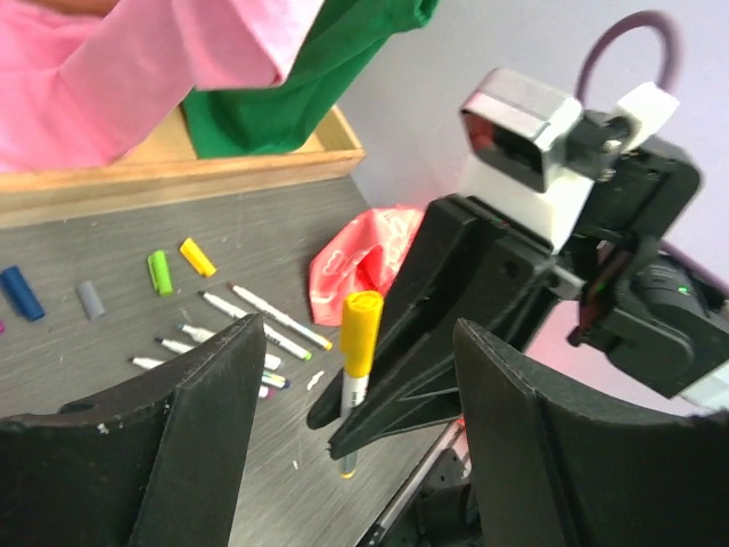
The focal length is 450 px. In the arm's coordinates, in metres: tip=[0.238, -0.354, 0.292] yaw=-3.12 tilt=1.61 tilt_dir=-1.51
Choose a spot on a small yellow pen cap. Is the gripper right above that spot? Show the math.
Small yellow pen cap: pixel (362, 307)
Spot straight below the gripper: (87, 498)
Gap right in the picture: about 0.003 m
Gap up in the picture: about 0.010 m
Picture right, in the arm's axes = (cos(yaw), sin(yaw)) = (cos(-3.12), sin(-3.12)) = (-1.000, -0.022)
Picture up, in the arm's axes = (-sin(yaw), cos(yaw)) = (0.022, -1.000)
Move = gap right * picture right + gap up * picture up = 0.003 * (-1.000, -0.022) + 0.010 * (0.022, -1.000) = (-0.003, -0.010) m
New position = tip + move = (0.238, -0.354) + (-0.003, -0.010) = (0.235, -0.364) m
Length of the move = sqrt((-0.003)^2 + (-0.010)^2) = 0.010 m
Lined up (within 0.02 m)? 0.010 < 0.02, so yes
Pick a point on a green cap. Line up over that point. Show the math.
Green cap: pixel (161, 276)
Spot straight below the gripper: (87, 498)
Gap right in the picture: about -0.014 m (measured in the arm's xy plane; from this camera angle, the point appears right of the landing spot)
Gap up in the picture: about 0.178 m
Picture right, in the arm's axes = (cos(yaw), sin(yaw)) = (cos(-3.12), sin(-3.12)) = (-1.000, -0.022)
Picture up, in the arm's axes = (-sin(yaw), cos(yaw)) = (0.022, -1.000)
Move = gap right * picture right + gap up * picture up = -0.014 * (-1.000, -0.022) + 0.178 * (0.022, -1.000) = (0.018, -0.178) m
New position = tip + move = (0.238, -0.354) + (0.018, -0.178) = (0.256, -0.532) m
Length of the move = sqrt(0.018^2 + (-0.178)^2) = 0.179 m
Lined up to begin with (within 0.02 m)? 0.179 >= 0.02, so no
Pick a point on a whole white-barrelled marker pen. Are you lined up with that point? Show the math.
Whole white-barrelled marker pen: pixel (196, 331)
Spot straight below the gripper: (87, 498)
Gap right in the picture: about 0.032 m
Gap up in the picture: about 0.143 m
Picture right, in the arm's axes = (cos(yaw), sin(yaw)) = (cos(-3.12), sin(-3.12)) = (-1.000, -0.022)
Picture up, in the arm's axes = (-sin(yaw), cos(yaw)) = (0.022, -1.000)
Move = gap right * picture right + gap up * picture up = 0.032 * (-1.000, -0.022) + 0.143 * (0.022, -1.000) = (-0.029, -0.144) m
New position = tip + move = (0.238, -0.354) + (-0.029, -0.144) = (0.209, -0.498) m
Length of the move = sqrt((-0.029)^2 + (-0.144)^2) = 0.147 m
Lined up (within 0.02 m)? 0.147 >= 0.02, so no
